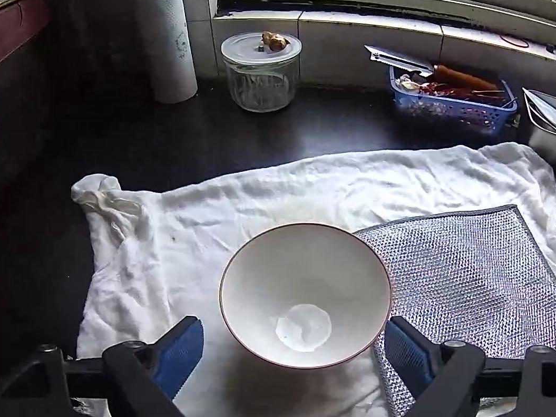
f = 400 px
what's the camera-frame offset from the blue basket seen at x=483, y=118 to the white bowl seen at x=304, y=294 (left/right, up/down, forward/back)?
Left: 228 millimeters, down: 188 millimeters, back: 138 millimeters.
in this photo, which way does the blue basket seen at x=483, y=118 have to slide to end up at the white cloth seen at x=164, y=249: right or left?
Left.
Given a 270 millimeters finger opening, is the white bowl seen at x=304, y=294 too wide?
No.
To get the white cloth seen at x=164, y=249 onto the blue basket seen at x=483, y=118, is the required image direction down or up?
Up.
